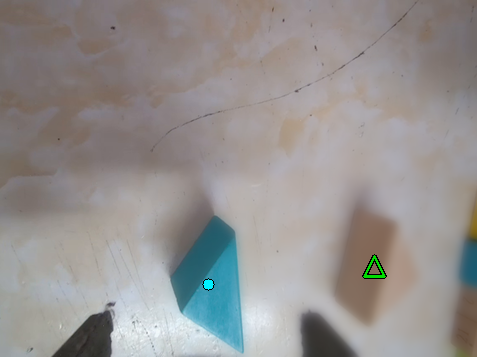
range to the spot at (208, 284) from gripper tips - 2.8 cm
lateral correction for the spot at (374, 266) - right
